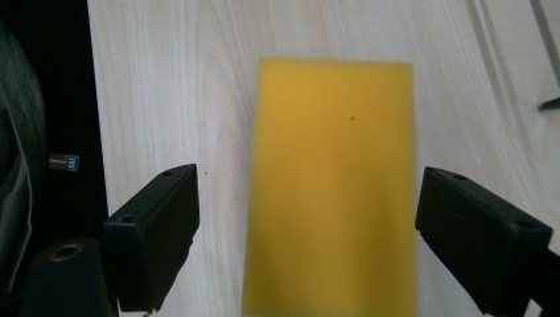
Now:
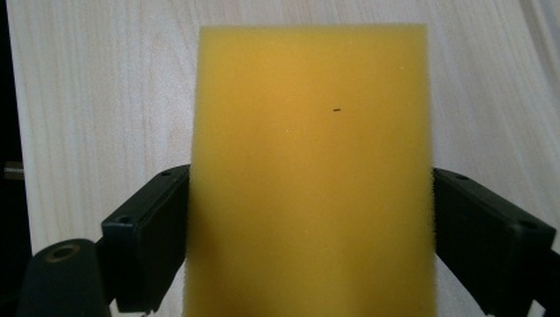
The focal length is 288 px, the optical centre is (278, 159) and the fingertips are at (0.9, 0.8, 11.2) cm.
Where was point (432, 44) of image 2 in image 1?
[417, 73]
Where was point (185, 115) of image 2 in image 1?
[231, 120]
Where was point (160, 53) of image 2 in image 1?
[212, 71]
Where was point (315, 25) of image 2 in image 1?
[338, 60]
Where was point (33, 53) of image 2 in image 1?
[111, 65]
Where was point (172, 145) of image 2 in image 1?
[220, 142]
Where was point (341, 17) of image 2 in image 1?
[351, 50]
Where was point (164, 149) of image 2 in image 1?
[214, 147]
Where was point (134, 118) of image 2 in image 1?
[191, 121]
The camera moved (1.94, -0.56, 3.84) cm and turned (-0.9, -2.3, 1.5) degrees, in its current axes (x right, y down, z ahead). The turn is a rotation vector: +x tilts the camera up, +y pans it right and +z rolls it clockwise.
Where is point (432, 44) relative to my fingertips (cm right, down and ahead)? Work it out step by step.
In image 1: (417, 73)
Lens distortion: small
Corrected for the turn = (417, 73) rotated by (0.9, 2.3, -1.5) degrees = (430, 62)
Shift in y = 62 - 44 = 18 px
Pixels from centre = 62 - 159 = -97 px
Depth = (focal length * move down - pixels from centre * move ahead) / shift = (288 * (-0.56) - (-97) * 3.84) / 18 = (-161.28 - (-372.48)) / 18 = 211.2 / 18 = 11.7 cm
Right of the camera = (x - centre x) * depth / focal length = (432 - 278) * 11.7 / 288 = 6.3 cm
Down from the camera = (y - centre y) * depth / focal length = (44 - 159) * 11.7 / 288 = -4.7 cm
From the fingertips = (right, down, depth) - fingertips = (6.3, -4.7, 11.7) - (0.9, 0.8, 11.2) = (5.4, -5.5, 0.5) cm
Between the fingers? no
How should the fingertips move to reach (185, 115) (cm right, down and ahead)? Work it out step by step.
In image 1: (231, 120)
Lens distortion: small
Corrected for the turn = (231, 120) rotated by (0.9, 2.3, -1.5) degrees = (242, 117)
Shift in x = 242 - 185 = 57 px
Pixels from centre = 242 - 278 = -36 px
Depth = (focal length * move right - pixels from centre * move ahead) / shift = (288 * 1.94 - (-36) * 3.84) / 57 = (558.72 - (-138.24)) / 57 = 696.96 / 57 = 12.2 cm
Right of the camera = (x - centre x) * depth / focal length = (185 - 278) * 12.2 / 288 = -3.9 cm
Down from the camera = (y - centre y) * depth / focal length = (115 - 159) * 12.2 / 288 = -1.9 cm
From the fingertips = (right, down, depth) - fingertips = (-3.9, -1.9, 12.2) - (0.9, 0.8, 11.2) = (-4.8, -2.7, 1.0) cm
Between the fingers? no
